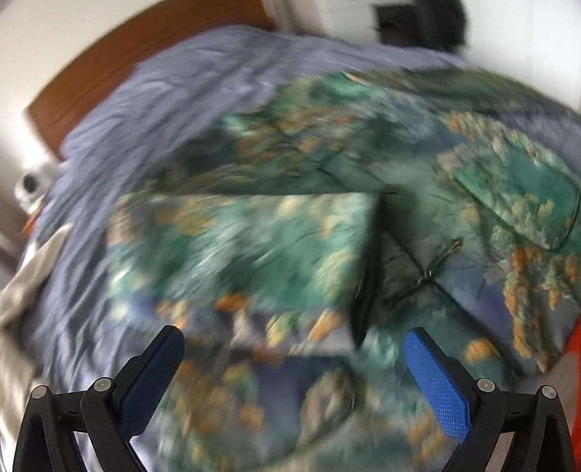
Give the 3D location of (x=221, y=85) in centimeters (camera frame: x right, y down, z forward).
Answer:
(-23.6, -52.1, 77.8)

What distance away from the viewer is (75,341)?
276 millimetres

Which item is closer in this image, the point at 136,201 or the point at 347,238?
the point at 347,238

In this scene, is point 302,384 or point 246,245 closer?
point 302,384

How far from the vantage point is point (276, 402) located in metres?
0.166

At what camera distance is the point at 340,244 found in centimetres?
20.4

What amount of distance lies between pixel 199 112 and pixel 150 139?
168mm

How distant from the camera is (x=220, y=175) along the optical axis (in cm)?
36.6

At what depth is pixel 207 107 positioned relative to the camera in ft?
2.219

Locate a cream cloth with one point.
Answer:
[10, 313]

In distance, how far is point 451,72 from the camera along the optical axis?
0.378 meters

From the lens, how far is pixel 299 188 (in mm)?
299

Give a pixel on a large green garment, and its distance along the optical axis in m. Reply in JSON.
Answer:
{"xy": [253, 249], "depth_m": 0.243}

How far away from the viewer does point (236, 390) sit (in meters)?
0.178

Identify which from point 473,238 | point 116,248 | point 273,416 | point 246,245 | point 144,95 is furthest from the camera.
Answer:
point 144,95

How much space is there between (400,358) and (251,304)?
123 millimetres

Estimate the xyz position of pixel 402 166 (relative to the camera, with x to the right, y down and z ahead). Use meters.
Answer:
(0.125, -0.080, 0.270)

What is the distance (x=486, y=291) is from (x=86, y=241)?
0.622 m

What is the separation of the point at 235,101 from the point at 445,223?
0.617 m
